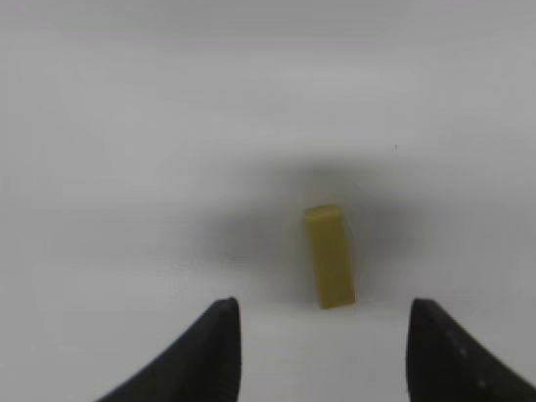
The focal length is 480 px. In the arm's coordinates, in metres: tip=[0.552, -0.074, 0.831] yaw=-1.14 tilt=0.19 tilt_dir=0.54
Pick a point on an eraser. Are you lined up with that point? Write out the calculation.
Eraser: at (330, 255)
Going straight down, the gripper lands at: (324, 287)
Error right in the picture ≈ 0.001 m
Error up in the picture ≈ 0.010 m
Picture right, in the arm's axes = (cos(yaw), sin(yaw)) = (cos(-1.14), sin(-1.14)) = (0.418, -0.909)
Picture up, in the arm's axes = (-sin(yaw), cos(yaw)) = (0.909, 0.418)
Move = error right × picture right + error up × picture up = 0.001 × (0.418, -0.909) + 0.010 × (0.909, 0.418) = (0.010, 0.003) m
Target = tip + move = (0.552, -0.074) + (0.010, 0.003) = (0.562, -0.071) m
Length of the move = √(0.010² + 0.003²) = 0.010 m
Lined up (within 0.02 m)? 0.010 < 0.02, so yes
